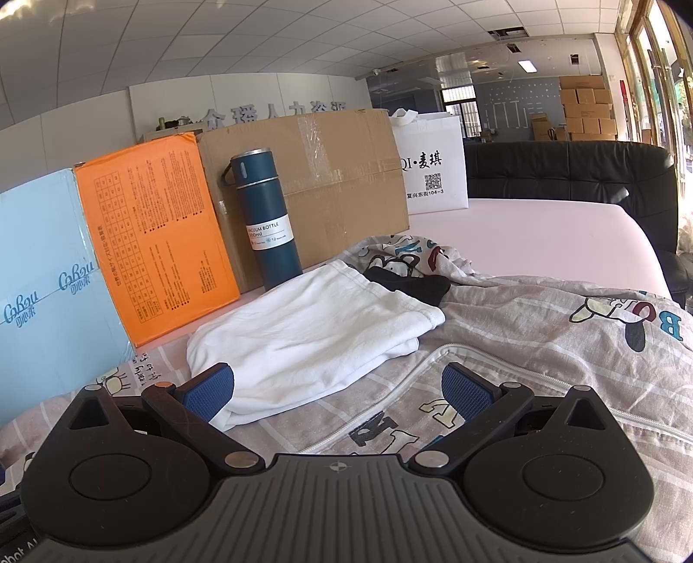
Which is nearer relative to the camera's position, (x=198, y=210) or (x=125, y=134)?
(x=198, y=210)

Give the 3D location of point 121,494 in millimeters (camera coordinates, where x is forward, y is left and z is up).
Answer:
(38, 37, -35)

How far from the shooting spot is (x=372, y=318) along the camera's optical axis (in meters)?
0.305

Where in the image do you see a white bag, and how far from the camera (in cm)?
[433,173], 76.0 cm

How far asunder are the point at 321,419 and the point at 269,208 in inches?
12.34

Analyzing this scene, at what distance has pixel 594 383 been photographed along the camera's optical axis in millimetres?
157

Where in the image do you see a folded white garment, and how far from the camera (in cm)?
(312, 329), 32.4 cm

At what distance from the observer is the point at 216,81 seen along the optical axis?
355.2cm

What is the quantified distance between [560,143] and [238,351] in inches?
69.22

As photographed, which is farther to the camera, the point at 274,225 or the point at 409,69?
the point at 409,69

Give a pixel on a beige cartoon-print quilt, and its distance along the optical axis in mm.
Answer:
[542,338], 204 mm

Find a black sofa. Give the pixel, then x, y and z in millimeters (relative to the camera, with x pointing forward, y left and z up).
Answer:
(563, 173), at (1264, -1156, 580)

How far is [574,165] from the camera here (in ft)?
3.962

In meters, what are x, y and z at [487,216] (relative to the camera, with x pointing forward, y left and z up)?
(0.696, -0.359, 0.170)

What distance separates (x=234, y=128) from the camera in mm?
461

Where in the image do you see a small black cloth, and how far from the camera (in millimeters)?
[412, 282], 353 millimeters

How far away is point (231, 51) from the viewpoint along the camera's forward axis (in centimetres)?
295.9

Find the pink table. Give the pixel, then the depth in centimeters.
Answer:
(542,234), 51.0 centimeters

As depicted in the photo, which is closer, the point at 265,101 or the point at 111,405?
the point at 111,405

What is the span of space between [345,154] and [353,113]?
93mm

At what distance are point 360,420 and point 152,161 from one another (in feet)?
1.419

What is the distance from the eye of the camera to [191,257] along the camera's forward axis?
0.454m

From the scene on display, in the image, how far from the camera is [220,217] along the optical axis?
0.474m
